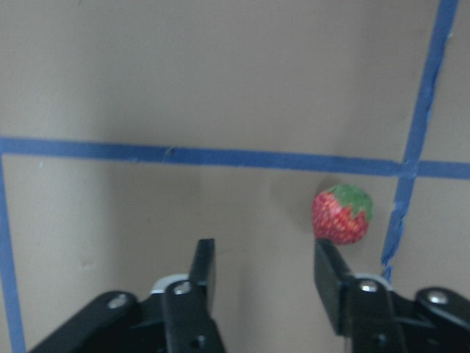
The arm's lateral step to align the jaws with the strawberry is 42 mm right.
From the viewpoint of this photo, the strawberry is 182 mm away.
